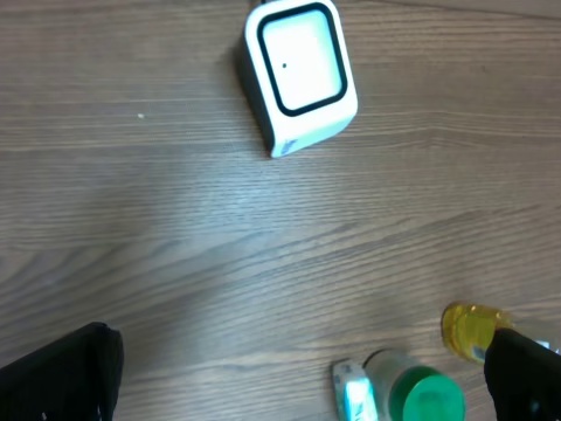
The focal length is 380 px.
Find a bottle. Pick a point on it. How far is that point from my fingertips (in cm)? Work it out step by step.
Where the fingertips would meet: pixel (295, 346), depth ~ 9.5 cm
Bottle: pixel (418, 395), depth ~ 33.1 cm
Ahead = object depth - fingertip depth = 33.1 - 9.5 = 23.6 cm
Right of the fingertips ~ 10.6 cm
Down from the fingertips ~ 12.8 cm
Straight-line distance = sqrt(ahead**2 + right**2 + down**2) = sqrt(23.6**2 + 10.6**2 + 12.8**2) = 28.9 cm
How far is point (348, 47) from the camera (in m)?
0.423
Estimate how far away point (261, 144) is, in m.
0.389
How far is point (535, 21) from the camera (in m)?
0.506
